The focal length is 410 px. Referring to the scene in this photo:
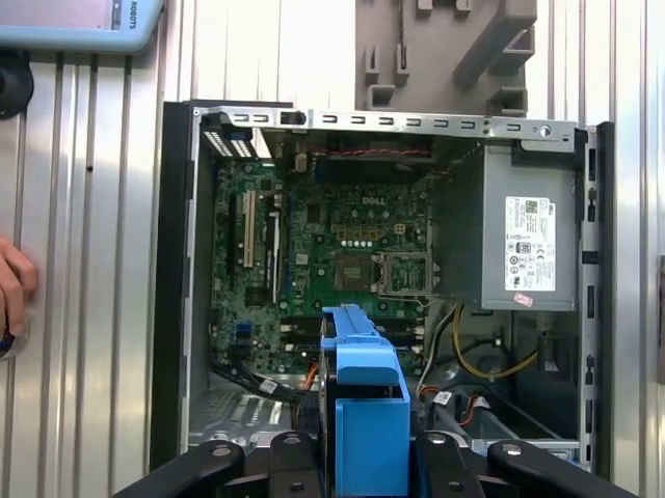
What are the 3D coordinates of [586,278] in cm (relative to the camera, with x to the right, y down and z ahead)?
(20.7, 1.9, 33.0)

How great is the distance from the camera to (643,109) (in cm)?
51.2

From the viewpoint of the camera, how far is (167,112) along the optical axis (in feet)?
1.03

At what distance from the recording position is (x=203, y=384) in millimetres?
437

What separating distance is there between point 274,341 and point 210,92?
1.005 ft

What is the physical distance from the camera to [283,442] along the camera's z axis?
11.4 centimetres

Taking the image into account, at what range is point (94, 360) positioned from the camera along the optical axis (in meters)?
0.48

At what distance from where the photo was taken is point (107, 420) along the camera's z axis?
1.558 ft

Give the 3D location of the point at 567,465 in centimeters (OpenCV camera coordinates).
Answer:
(6.0, 5.4, 10.4)

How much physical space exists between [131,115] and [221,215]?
168mm

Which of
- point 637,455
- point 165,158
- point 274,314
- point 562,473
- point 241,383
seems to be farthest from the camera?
point 637,455

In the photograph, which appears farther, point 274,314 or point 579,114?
point 579,114

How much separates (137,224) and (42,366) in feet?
0.65

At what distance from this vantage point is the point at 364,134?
12.86 inches

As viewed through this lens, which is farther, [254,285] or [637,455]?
[637,455]

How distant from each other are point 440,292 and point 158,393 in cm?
29.3

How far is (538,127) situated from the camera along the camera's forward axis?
0.33 metres

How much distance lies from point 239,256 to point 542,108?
1.354ft

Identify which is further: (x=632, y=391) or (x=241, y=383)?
(x=632, y=391)

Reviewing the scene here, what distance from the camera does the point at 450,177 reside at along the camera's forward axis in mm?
424

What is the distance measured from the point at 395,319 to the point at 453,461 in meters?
0.37

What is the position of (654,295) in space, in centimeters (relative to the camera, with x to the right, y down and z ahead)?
(40.1, 5.0, 50.4)

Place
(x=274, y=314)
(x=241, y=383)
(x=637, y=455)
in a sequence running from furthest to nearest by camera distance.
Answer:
1. (x=637, y=455)
2. (x=274, y=314)
3. (x=241, y=383)
